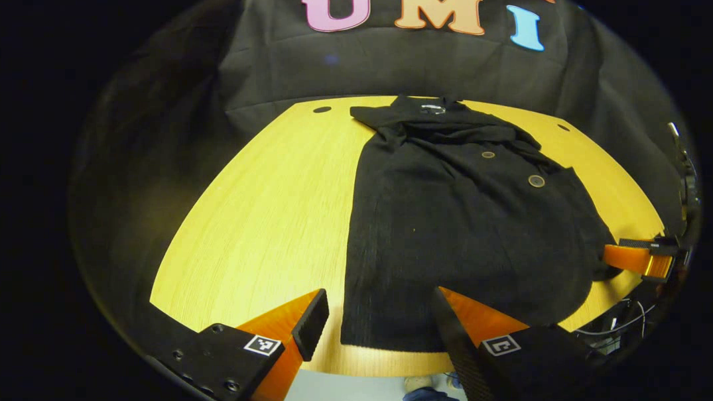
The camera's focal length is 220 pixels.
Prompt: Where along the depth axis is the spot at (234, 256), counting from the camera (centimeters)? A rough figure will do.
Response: Roughly 19cm from the viewpoint.

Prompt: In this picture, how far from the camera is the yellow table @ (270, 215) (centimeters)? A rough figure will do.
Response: 24cm or so.

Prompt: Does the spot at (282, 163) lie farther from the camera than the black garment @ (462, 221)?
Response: Yes

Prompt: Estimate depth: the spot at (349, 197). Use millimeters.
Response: Maybe 246mm.

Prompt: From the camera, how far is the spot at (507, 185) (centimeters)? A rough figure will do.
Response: It's roughly 20cm from the lens.

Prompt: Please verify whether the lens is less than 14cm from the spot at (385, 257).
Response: No

